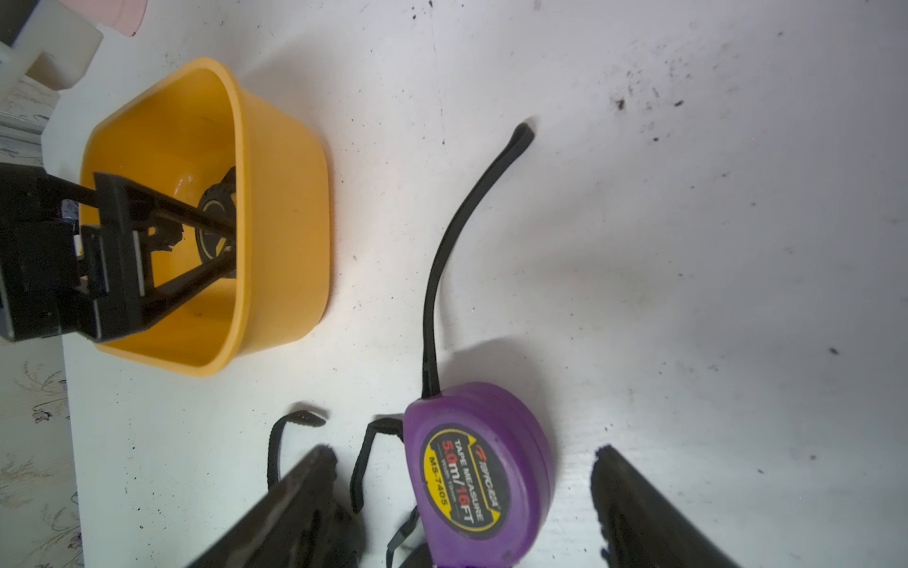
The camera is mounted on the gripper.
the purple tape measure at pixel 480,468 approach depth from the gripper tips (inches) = 0.9
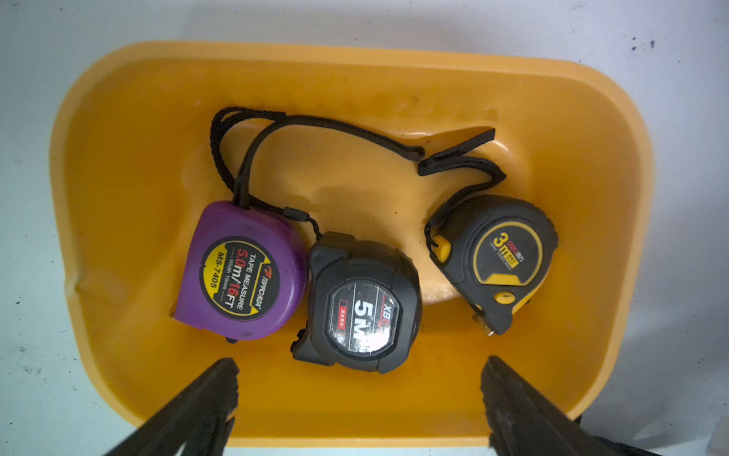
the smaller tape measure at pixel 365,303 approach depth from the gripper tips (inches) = 1.6
